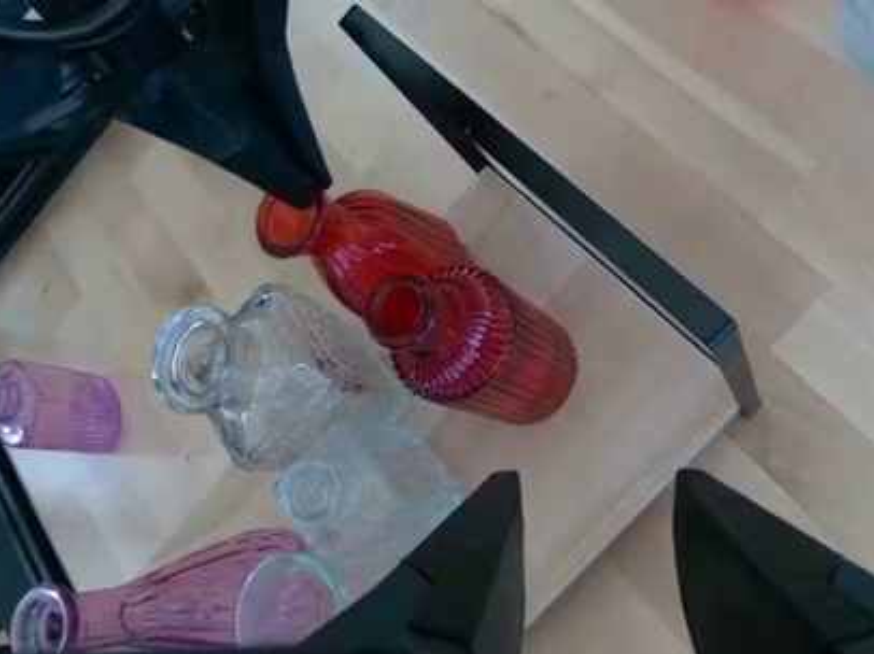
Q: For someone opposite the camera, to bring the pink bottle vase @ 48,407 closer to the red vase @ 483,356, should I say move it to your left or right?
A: left
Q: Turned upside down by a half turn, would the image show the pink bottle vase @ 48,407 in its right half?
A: yes
